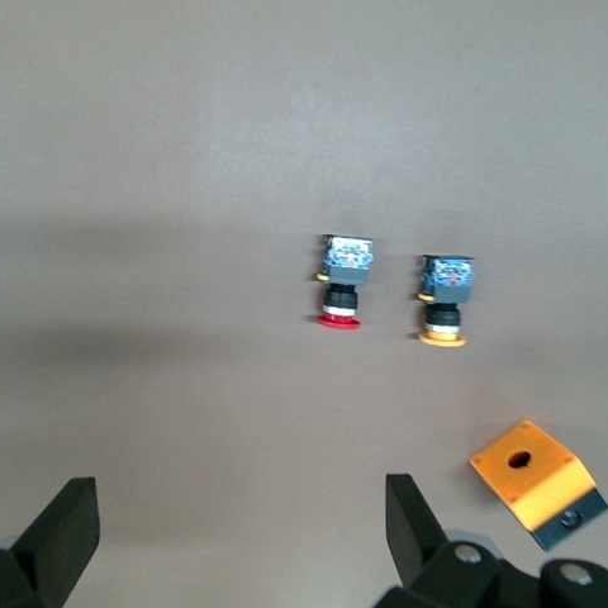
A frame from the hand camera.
Is the orange cube positioned to the left or right of the gripper in this frame?
A: right
B: left
A
Would moving the gripper 10 cm in its pointing direction leave it still before the orange cube?
A: No
B: Yes
B
